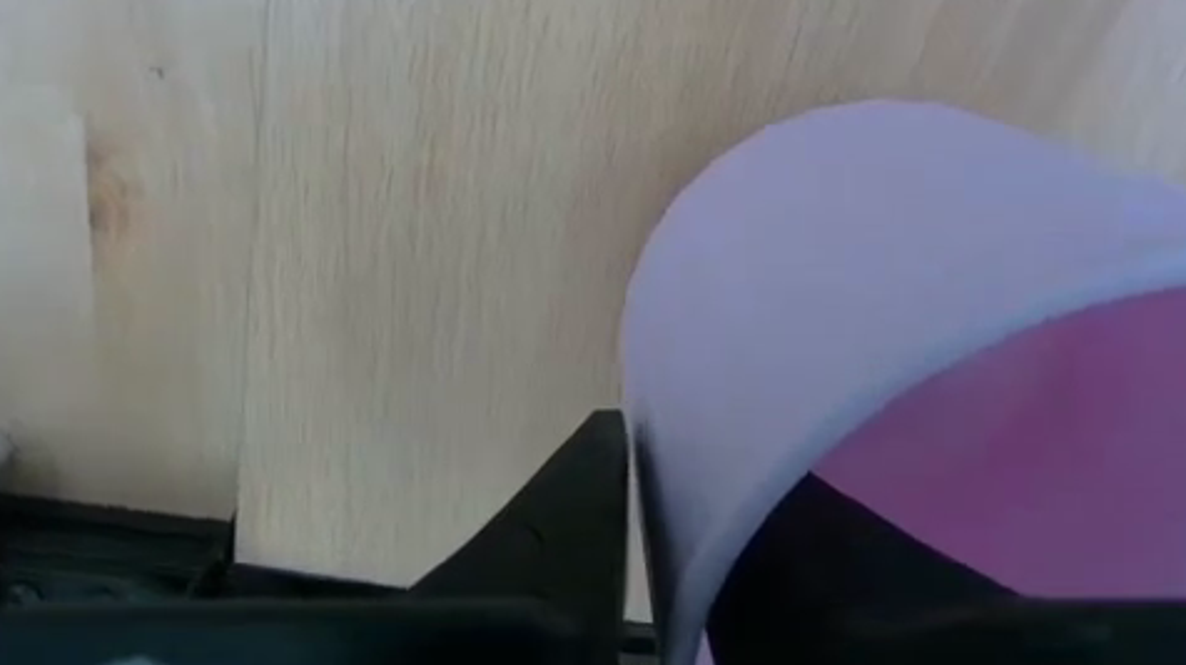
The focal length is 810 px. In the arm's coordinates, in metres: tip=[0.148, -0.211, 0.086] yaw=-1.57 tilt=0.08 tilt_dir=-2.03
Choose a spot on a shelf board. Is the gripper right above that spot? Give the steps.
Shelf board: pixel (394, 145)
Where the gripper would land: (606, 290)
Error right in the picture ≈ -0.039 m
Error up in the picture ≈ 0.030 m
Picture right, in the arm's axes = (cos(yaw), sin(yaw)) = (cos(-1.57), sin(-1.57)) = (0.001, -1.000)
Picture up, in the arm's axes = (-sin(yaw), cos(yaw)) = (1.000, 0.001)
Move = error right * picture right + error up * picture up = -0.039 * (0.001, -1.000) + 0.030 * (1.000, 0.001) = (0.030, 0.039) m
New position = tip + move = (0.148, -0.211) + (0.030, 0.039) = (0.178, -0.172) m
Length of the move = sqrt(0.030^2 + 0.039^2) = 0.049 m
Lined up (within 0.02 m)? 0.049 >= 0.02, so no
